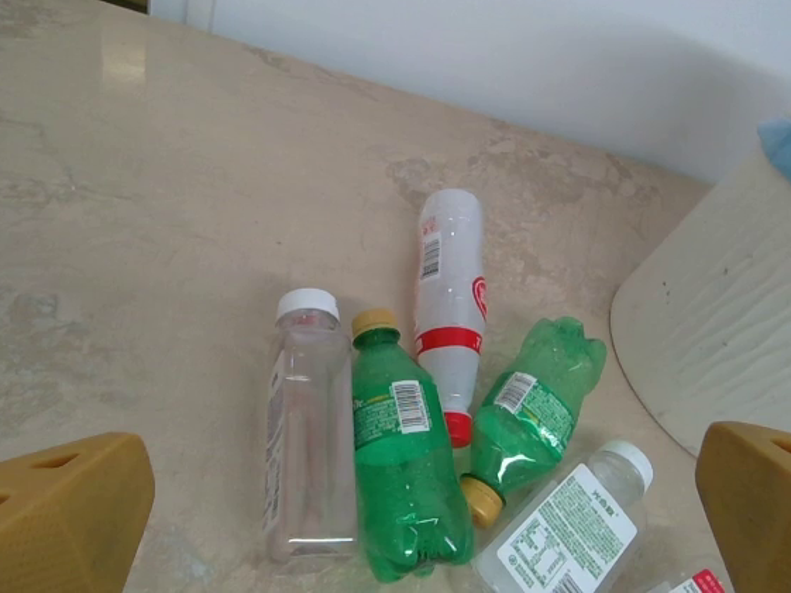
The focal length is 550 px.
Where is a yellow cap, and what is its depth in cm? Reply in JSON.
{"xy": [484, 502], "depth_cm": 33.0}
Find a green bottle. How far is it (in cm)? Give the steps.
Pixel: (528, 416)
Edge pixels: (484, 399), (566, 443)
Size in the image = sqrt((566 - 484)**2 + (443 - 399)**2) = 93 px
Actual size ~ 5.9 cm
Depth = focal length * actual size / size in the image = 550 * 5.9 / 93 = 34.9 cm
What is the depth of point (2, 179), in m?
0.378
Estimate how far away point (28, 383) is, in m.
0.306
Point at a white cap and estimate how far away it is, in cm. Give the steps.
Pixel: (305, 297)
Edge pixels: (278, 305), (335, 303)
Size in the image = sqrt((335 - 278)**2 + (305 - 303)**2) = 57 px
Actual size ~ 3.7 cm
Depth = focal length * actual size / size in the image = 550 * 3.7 / 57 = 35.7 cm
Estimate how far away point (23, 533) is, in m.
0.067
